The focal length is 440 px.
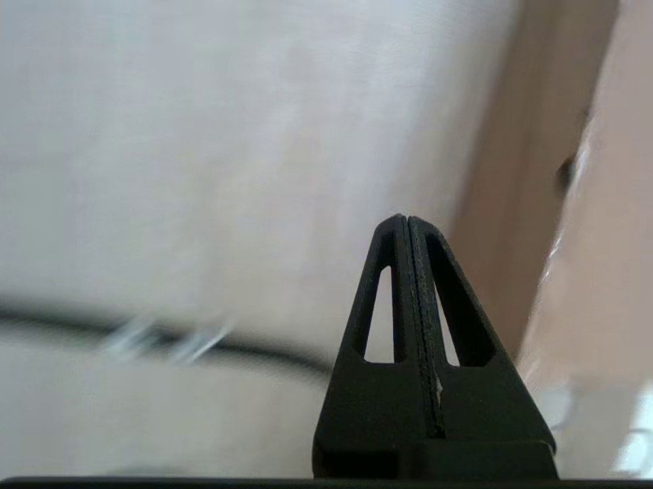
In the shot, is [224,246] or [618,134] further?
[224,246]

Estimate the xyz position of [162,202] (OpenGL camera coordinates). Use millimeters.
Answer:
(-142, 37, -399)

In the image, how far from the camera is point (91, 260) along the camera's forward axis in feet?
1.33

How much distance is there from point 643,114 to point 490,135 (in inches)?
5.10

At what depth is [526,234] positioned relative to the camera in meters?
0.34

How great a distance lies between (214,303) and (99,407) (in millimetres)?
141

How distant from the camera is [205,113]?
1.246 ft

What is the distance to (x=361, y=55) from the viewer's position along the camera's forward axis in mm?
379

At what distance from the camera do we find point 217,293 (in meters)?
0.42

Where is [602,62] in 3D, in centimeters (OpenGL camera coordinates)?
(19.1, 12.6, -28.6)

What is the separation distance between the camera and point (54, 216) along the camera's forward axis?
392 mm

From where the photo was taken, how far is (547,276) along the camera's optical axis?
0.32 metres

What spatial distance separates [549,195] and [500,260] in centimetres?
7.0

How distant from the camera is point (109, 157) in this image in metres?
0.38

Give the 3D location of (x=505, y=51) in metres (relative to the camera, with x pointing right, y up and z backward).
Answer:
(0.165, 0.179, -0.391)

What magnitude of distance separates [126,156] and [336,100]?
7.20 inches

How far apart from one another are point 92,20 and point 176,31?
5.9cm

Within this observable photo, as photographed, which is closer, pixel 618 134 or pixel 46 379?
pixel 618 134

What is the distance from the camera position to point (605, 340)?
13.22 inches

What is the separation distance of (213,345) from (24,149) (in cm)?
22.5
